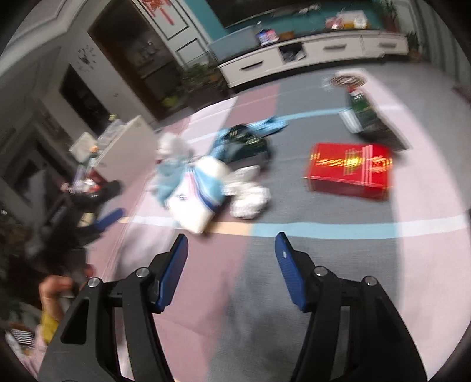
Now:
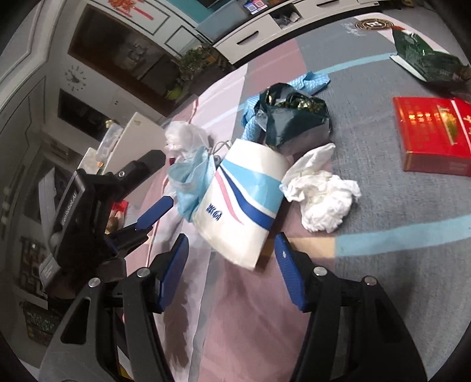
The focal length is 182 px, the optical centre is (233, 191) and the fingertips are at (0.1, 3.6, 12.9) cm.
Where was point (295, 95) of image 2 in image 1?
[250, 134]
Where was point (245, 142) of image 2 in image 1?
[210, 158]
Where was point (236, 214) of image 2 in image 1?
[195, 199]
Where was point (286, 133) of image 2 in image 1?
[235, 156]
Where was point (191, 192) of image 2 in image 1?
[169, 185]
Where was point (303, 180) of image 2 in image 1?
[236, 184]
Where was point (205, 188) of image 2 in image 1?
[178, 183]
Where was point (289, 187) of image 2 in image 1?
[226, 187]
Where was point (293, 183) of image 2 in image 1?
[230, 185]
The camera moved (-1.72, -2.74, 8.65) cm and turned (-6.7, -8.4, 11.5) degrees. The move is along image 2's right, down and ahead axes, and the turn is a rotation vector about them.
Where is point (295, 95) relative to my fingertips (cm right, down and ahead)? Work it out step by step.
In image 1: (250, 134)
Lens distortion: too large to triangulate
Estimated depth ~ 13.8 cm
Right of the camera ~ 5.5 cm
Down from the camera ~ -8.5 cm
Offset = (right, down, depth) - fingertips = (5.5, -8.5, 13.8) - (0.1, 3.6, 12.9) = (5.4, -12.1, 0.9) cm
Would the fingertips close on that exact spot? no
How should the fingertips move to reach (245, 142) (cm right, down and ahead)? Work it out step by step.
In image 1: (210, 158)
Lens distortion: too large to triangulate
Estimated depth ~ 14.5 cm
Right of the camera = (x - centre x) * depth / focal length = (245 - 233) * 14.5 / 182 = 1.0 cm
Down from the camera = (y - centre y) * depth / focal length = (142 - 191) * 14.5 / 182 = -3.9 cm
Offset = (right, down, depth) - fingertips = (1.0, -3.9, 14.5) - (0.1, 3.6, 12.9) = (0.9, -7.5, 1.6) cm
Would the fingertips close on that exact spot? no
